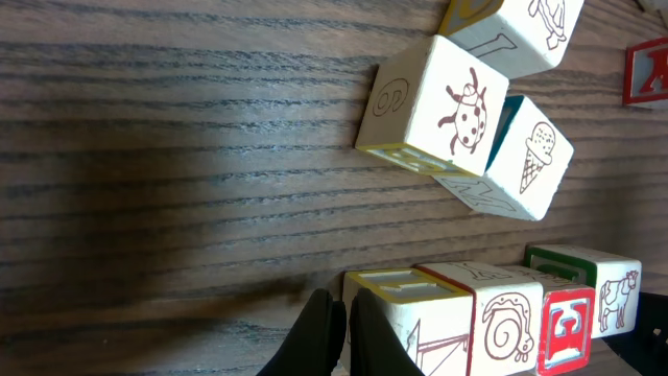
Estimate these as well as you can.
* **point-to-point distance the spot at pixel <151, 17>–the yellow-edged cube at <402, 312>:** 102 mm
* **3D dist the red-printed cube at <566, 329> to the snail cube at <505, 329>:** 32 mm
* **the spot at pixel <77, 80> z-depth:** 82 mm
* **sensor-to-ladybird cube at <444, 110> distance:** 90 mm
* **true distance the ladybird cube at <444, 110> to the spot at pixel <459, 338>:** 65 mm
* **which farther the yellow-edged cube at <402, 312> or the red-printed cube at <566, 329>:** the red-printed cube
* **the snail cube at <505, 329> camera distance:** 105 mm
